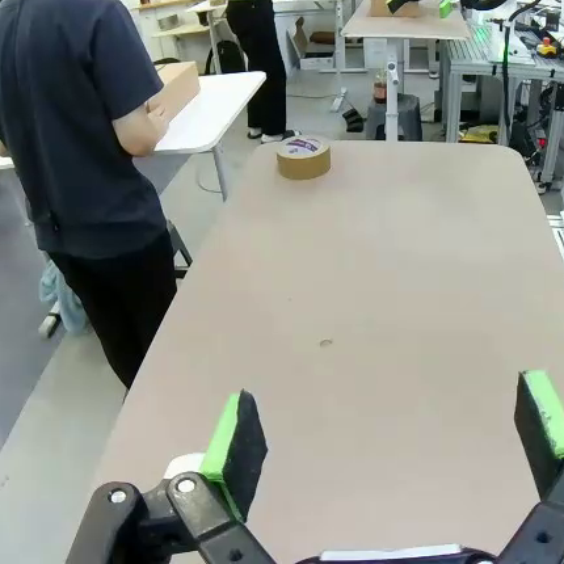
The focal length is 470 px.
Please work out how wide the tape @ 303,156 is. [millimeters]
It measures about 104 mm.

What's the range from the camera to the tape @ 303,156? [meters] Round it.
It's roughly 0.91 m from the lens.

